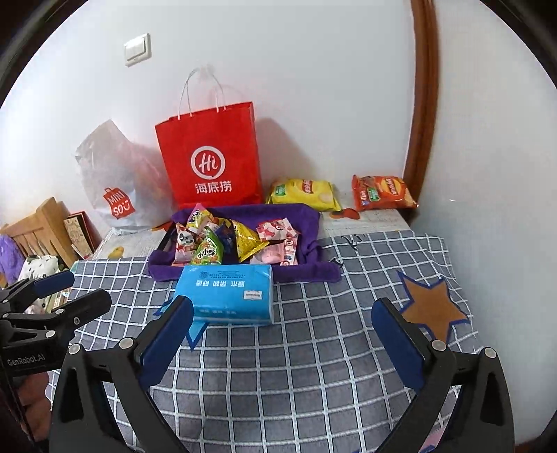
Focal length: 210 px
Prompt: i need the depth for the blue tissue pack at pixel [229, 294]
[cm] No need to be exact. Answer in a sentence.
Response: Seen from the camera, the blue tissue pack at pixel [229, 294] lies at a depth of 30 cm.

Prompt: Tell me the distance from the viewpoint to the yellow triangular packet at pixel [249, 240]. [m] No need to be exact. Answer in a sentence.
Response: Relative to the camera, the yellow triangular packet at pixel [249, 240] sits at a depth of 0.41 m.

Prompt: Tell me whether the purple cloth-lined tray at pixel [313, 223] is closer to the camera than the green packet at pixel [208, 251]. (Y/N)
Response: N

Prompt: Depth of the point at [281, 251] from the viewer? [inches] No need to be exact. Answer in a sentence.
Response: The estimated depth of the point at [281, 251] from the camera is 16 in.

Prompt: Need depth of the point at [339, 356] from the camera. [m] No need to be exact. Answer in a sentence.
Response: The camera is separated from the point at [339, 356] by 0.27 m.

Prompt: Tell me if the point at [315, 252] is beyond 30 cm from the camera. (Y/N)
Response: Y

